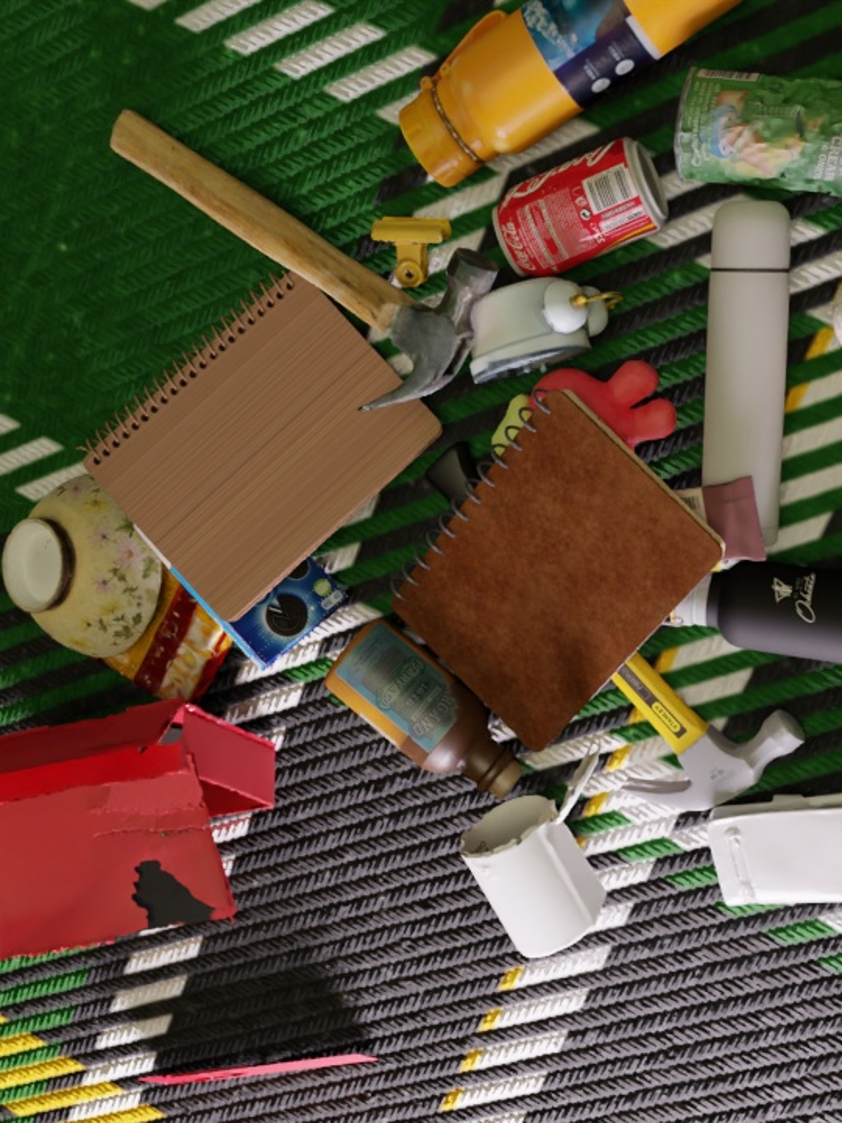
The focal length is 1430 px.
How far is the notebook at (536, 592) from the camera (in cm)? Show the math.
Edges: (644, 461), (449, 668)
Real span across the view ≈ 19.7 cm
Span in pixels = √((644 - 449)² + (668 - 461)²) = 284 px
Distance = focal length · real span / span in pixels = 1430 · 19.7 / 284 = 99.2 cm
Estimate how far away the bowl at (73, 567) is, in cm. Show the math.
Edges: (21, 520), (140, 640)
Real span across the view ≈ 12.8 cm
Span in pixels = √((140 - 21)² + (640 - 520)²) = 169 px
Distance = focal length · real span / span in pixels = 1430 · 12.8 / 169 = 108.3 cm
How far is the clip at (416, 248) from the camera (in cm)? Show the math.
Edges: (370, 233), (451, 233)
Real span across the view ≈ 5.7 cm
Span in pixels = 451 - 370 = 81 px
Distance = focal length · real span / span in pixels = 1430 · 5.7 / 81 = 100.6 cm
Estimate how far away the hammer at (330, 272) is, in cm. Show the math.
Edges: (111, 136), (489, 292)
Real span across the view ≈ 28.3 cm
Span in pixels = √((489 - 111)² + (292 - 136)²) = 409 px
Distance = focal length · real span / span in pixels = 1430 · 28.3 / 409 = 98.9 cm
